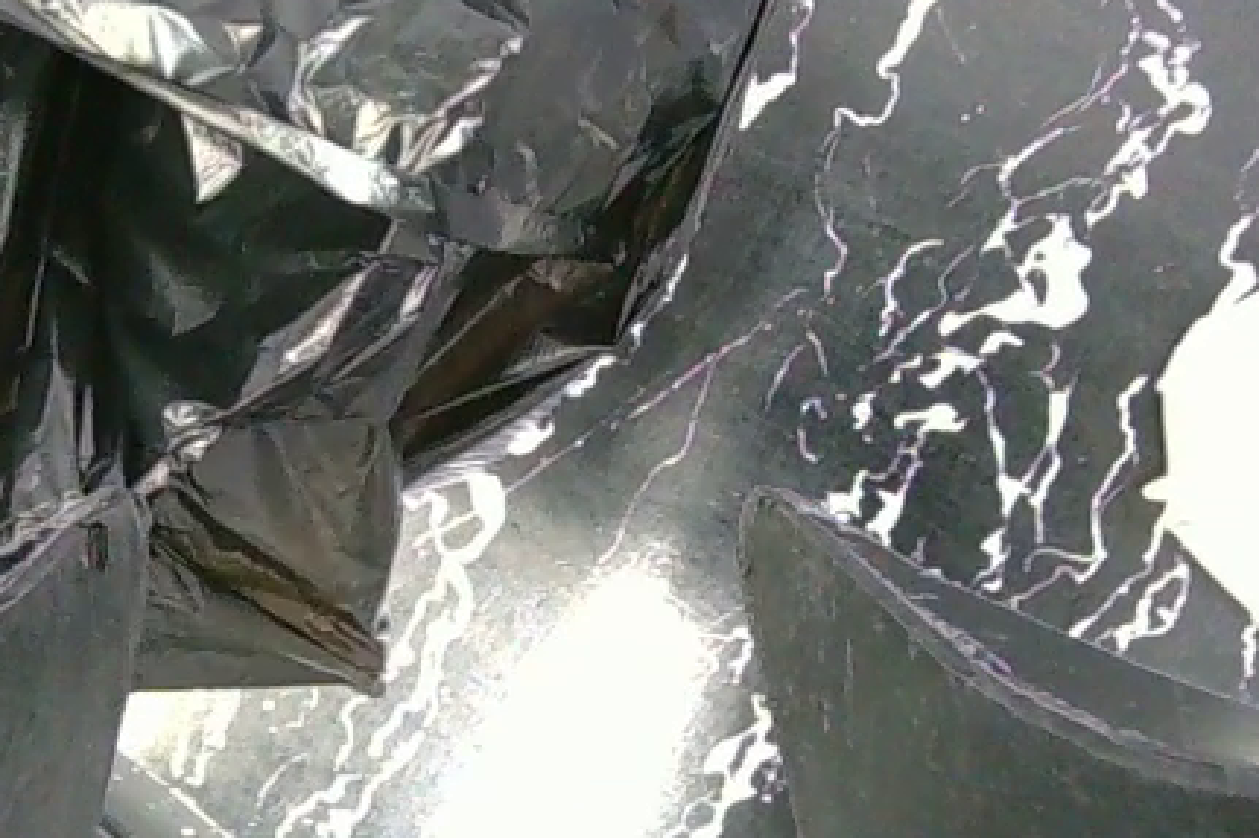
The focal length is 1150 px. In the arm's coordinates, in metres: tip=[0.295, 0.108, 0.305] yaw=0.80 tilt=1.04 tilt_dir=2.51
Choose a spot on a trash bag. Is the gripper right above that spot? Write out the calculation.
Trash bag: at (167, 80)
Where the gripper would land: (642, 540)
Error right in the image ≈ -0.028 m
Error up in the image ≈ 0.052 m
Image right, in the arm's axes = (cos(yaw), sin(yaw)) = (cos(0.80), sin(0.80)) = (0.697, 0.717)
Image up, in the arm's axes = (-sin(yaw), cos(yaw)) = (-0.717, 0.697)
Move = error right · image right + error up · image up = -0.028 · (0.697, 0.717) + 0.052 · (-0.717, 0.697) = (-0.057, 0.016) m
Target = tip + move = (0.295, 0.108) + (-0.057, 0.016) = (0.238, 0.124) m
Length of the move = √((-0.057)² + 0.016²) = 0.059 m
Lined up (within 0.02 m)? 0.059 ≥ 0.02, so no
